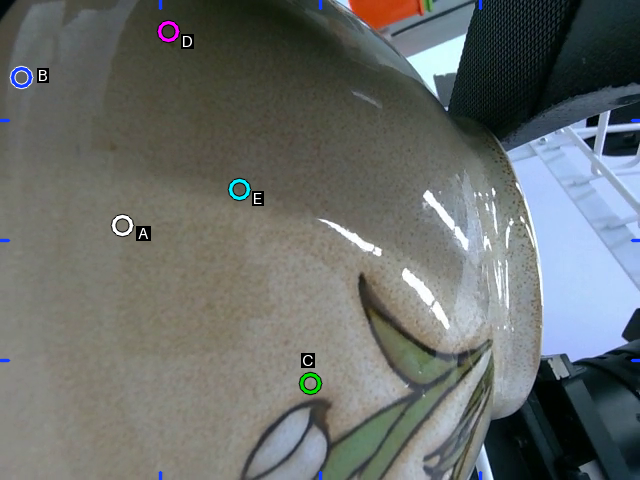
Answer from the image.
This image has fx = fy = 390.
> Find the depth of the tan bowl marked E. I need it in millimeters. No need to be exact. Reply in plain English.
From the lens, the tan bowl marked E is about 63 mm away.
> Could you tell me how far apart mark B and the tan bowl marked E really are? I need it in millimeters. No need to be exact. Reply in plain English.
Straight-line distance, mark B to the tan bowl marked E: 40 mm.
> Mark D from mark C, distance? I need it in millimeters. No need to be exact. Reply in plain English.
The distance of mark D from mark C is about 65 mm.
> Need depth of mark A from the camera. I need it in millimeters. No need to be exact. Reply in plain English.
The camera sees mark A at a depth of 60 mm.
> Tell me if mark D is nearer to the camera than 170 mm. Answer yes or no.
Yes.
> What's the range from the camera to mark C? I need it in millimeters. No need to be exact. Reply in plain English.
Along the camera's viewing axis, mark C is 66 mm out.
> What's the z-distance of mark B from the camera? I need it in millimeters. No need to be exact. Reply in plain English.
In this image, the depth of mark B is roughly 63 mm.
